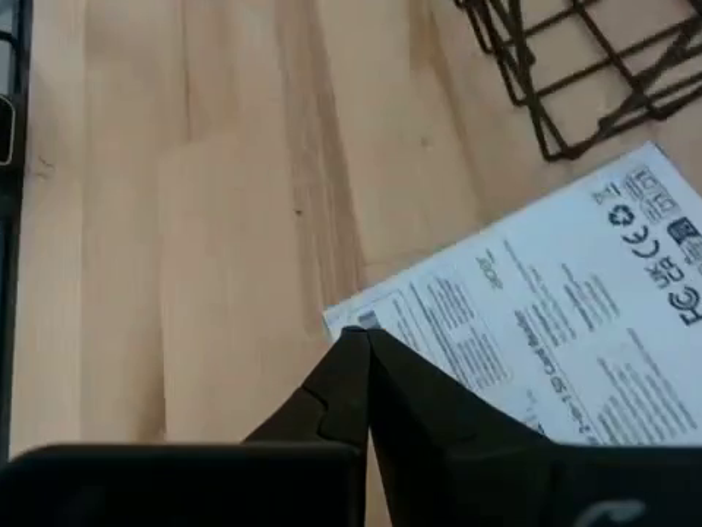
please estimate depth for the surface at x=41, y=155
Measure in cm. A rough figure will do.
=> roughly 25 centimeters
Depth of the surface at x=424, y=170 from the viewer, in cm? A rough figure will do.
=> roughly 18 centimeters
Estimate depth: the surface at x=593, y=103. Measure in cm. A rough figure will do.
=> roughly 17 centimeters
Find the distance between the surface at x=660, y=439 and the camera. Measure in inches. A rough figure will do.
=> roughly 6 inches
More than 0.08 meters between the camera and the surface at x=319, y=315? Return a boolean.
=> true
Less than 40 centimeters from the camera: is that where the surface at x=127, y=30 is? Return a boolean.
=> true
